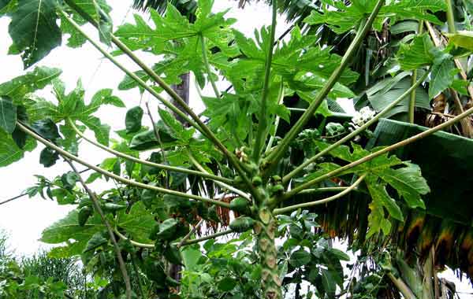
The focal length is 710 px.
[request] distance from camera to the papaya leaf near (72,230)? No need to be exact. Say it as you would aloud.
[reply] nine feet
